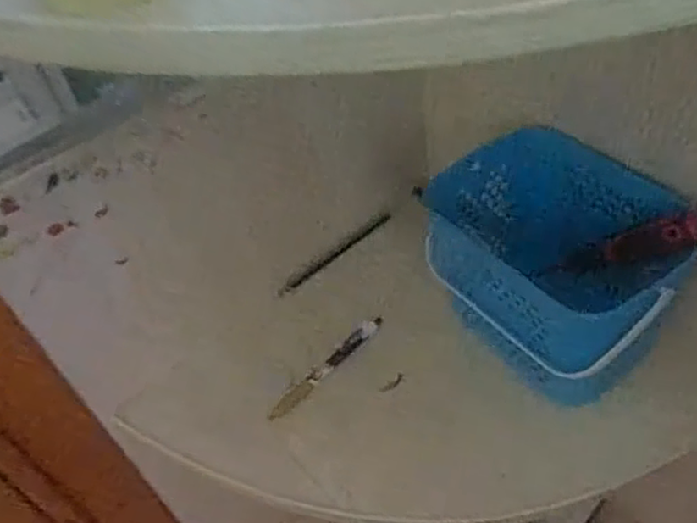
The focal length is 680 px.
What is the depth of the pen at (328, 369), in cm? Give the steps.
Edge pixels: (269, 418), (381, 317)
True size parallel to the image plane ~ 14.0 cm
Apparent size = sqrt((381 - 269)**2 + (418 - 317)**2) = 151 px
Distance from the camera = focal length * true size / apparent size = 680 * 14.0 / 151 = 63.0 cm
